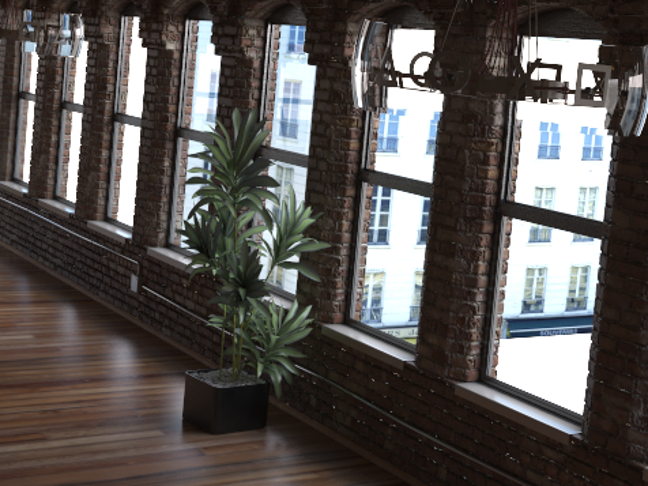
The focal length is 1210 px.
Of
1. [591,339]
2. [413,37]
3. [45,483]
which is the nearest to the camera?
[413,37]

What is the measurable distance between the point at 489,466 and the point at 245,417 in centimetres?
197

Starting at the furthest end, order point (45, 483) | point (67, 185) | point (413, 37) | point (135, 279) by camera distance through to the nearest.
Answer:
point (67, 185), point (135, 279), point (45, 483), point (413, 37)

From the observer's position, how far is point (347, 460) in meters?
7.55

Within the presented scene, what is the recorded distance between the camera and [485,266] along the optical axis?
6.81 metres

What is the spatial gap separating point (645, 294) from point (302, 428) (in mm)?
3162

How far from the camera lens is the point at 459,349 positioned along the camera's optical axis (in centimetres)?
690

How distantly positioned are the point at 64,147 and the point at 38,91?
0.73 meters

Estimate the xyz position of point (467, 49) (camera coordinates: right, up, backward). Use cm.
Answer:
(34, 46, -284)

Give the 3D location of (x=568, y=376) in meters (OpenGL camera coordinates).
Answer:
(1.28, -0.70, -6.31)

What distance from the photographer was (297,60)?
8780 mm

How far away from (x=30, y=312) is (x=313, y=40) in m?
4.18

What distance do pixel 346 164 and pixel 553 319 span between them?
2121 mm

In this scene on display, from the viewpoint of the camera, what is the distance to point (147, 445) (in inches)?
298

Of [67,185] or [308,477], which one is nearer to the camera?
[308,477]

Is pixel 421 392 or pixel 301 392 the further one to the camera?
pixel 301 392

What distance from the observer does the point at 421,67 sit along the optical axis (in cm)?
290

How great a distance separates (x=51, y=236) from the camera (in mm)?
12697

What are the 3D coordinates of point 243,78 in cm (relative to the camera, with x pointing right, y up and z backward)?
(-61, 125, -918)

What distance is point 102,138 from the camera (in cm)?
1171

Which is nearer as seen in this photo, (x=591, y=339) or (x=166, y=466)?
(x=591, y=339)

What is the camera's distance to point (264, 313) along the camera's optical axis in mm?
7764

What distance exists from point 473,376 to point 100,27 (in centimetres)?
614
